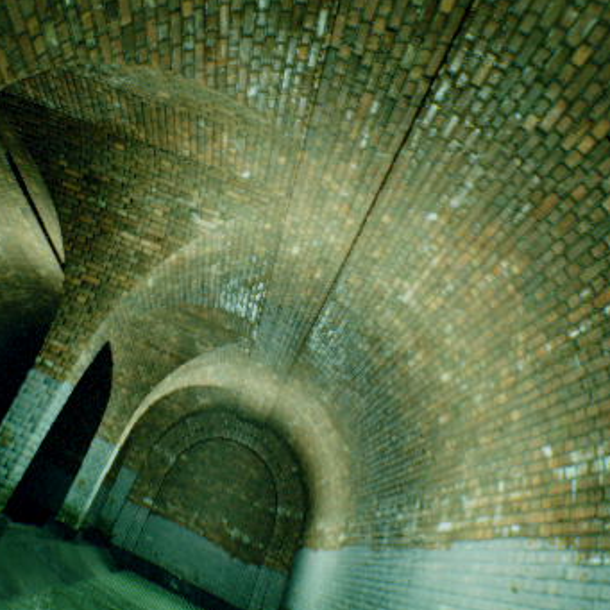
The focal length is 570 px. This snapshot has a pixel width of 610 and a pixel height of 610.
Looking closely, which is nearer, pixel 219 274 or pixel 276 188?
pixel 276 188

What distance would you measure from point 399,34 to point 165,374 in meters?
9.26

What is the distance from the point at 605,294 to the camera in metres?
4.30

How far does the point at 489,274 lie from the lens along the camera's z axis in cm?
547

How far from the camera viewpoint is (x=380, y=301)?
7449 millimetres

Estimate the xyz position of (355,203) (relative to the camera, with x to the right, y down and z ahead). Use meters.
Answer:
(0.47, -1.06, 5.90)

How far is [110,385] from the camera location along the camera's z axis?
16626mm

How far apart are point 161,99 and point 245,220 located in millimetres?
1905

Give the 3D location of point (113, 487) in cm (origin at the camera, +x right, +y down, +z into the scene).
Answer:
(-520, 480, 1545)

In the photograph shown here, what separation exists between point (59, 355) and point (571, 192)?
19.3 feet

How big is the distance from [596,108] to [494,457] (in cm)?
331

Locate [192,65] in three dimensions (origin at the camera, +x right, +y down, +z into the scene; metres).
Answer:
(-0.91, -1.94, 4.33)

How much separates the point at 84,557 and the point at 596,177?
1066cm

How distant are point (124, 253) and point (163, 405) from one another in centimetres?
943

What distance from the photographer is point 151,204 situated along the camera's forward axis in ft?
22.7

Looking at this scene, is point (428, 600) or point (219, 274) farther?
point (219, 274)

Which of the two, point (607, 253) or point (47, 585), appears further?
point (47, 585)

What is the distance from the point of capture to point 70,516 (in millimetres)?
10990

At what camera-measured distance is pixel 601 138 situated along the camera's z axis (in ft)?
12.6

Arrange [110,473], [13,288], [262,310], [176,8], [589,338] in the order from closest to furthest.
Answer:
[176,8] < [589,338] < [262,310] < [13,288] < [110,473]

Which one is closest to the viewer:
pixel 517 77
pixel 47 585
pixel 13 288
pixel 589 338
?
pixel 517 77

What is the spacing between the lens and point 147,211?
697cm

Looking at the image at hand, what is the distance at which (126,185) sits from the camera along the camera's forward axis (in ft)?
22.4
